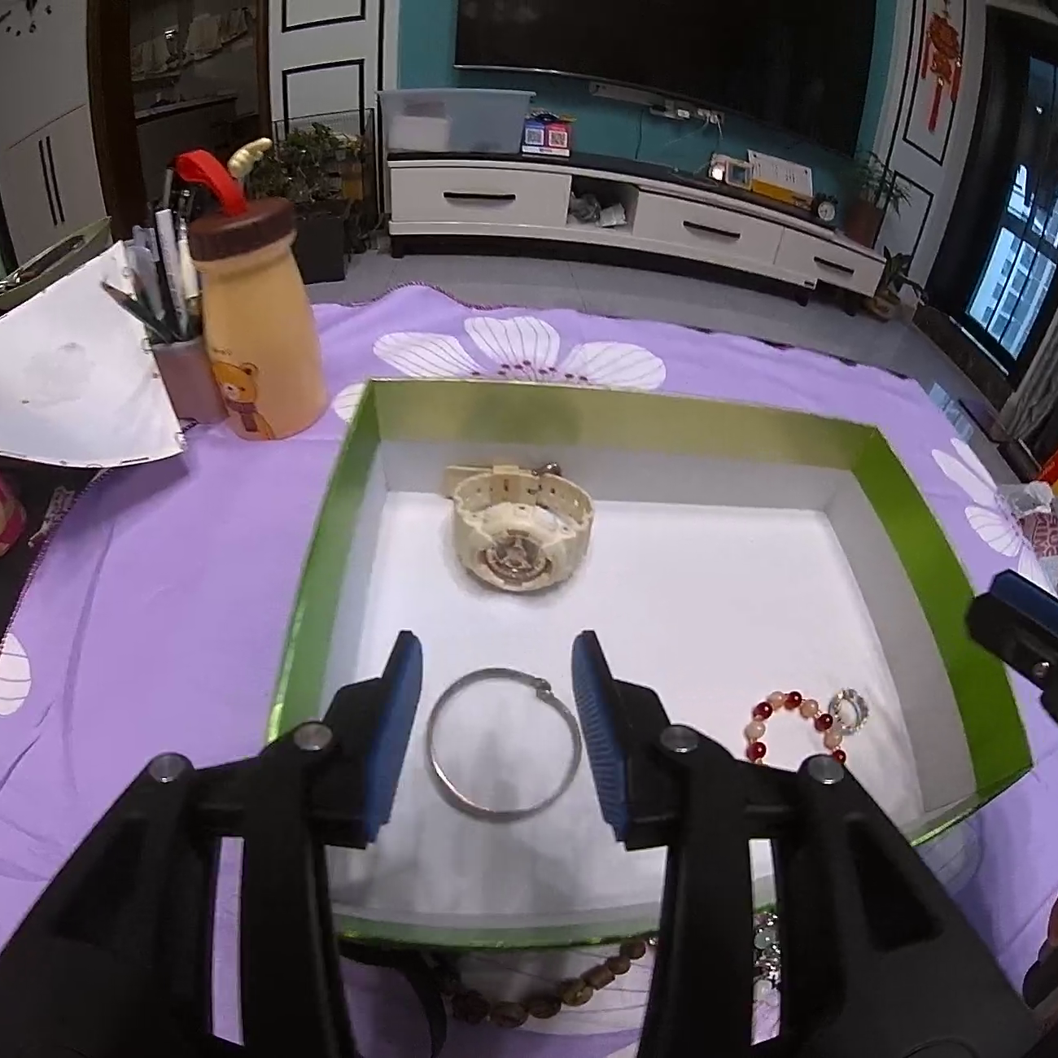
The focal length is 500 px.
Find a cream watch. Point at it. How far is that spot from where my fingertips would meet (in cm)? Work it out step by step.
Where the fingertips would meet: at (494, 646), depth ≈ 13.1 cm
Cream watch: at (520, 523), depth ≈ 20.2 cm
Forward = object depth − fingertip depth = 20.2 − 13.1 = 7.1 cm
Right of the fingertips ≈ 1.0 cm
Down from the fingertips ≈ -3.2 cm
Total distance = √(forward² + right² + down²) = √(7.1² + 1.0² + (-3.2)²) = 7.9 cm
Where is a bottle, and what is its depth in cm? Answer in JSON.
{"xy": [258, 321], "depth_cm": 23.7}
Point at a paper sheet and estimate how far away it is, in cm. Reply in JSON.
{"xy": [90, 361], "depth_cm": 23.6}
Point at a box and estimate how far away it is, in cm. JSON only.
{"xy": [769, 548], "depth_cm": 25.1}
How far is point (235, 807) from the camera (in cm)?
6.2
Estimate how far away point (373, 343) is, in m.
0.368
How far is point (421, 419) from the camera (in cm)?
22.7
